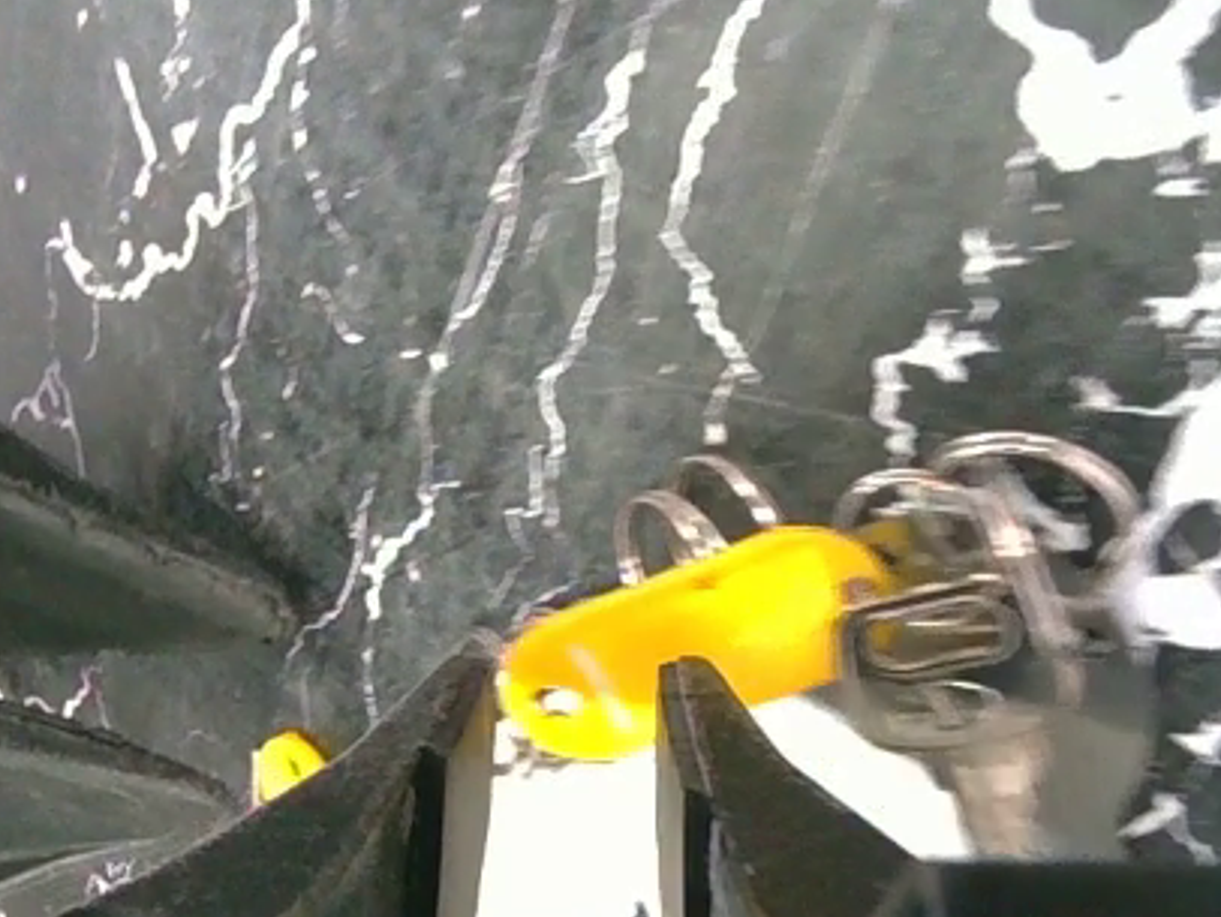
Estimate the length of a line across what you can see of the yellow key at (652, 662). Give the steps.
Real span ≈ 4.6 cm
Endpoints: (513, 717), (883, 572)
Span in the image = √((883 - 513)² + (717 - 572)²) = 397 px
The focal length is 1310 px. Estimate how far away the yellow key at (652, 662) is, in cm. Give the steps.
Distance = focal length × real span / span in the image = 1310 × 4.6 / 397 = 15.2 cm
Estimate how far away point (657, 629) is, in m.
0.150
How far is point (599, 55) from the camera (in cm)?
15.9
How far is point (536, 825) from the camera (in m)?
0.208
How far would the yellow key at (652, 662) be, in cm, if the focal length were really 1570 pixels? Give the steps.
Distance = focal length × real span / span in the image = 1570 × 4.6 / 397 = 18.2 cm
